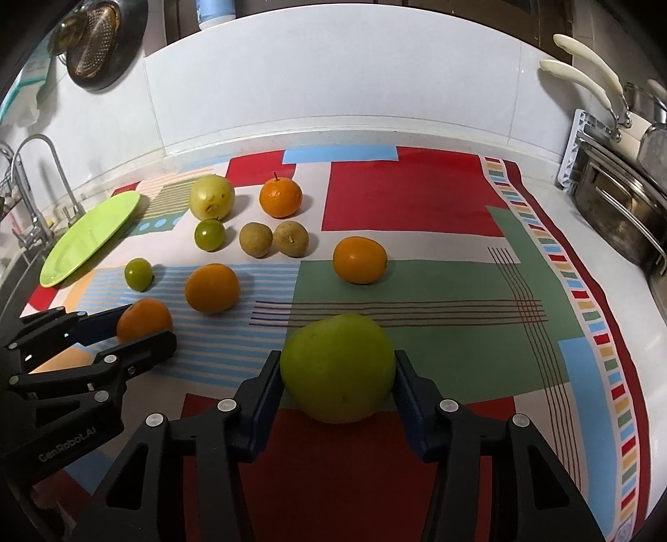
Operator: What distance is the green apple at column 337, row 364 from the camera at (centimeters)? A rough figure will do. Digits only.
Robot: 9
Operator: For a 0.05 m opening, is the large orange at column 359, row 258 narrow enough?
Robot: yep
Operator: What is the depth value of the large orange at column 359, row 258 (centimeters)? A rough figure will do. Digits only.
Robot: 16
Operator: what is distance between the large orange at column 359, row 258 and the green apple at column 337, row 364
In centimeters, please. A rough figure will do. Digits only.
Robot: 9
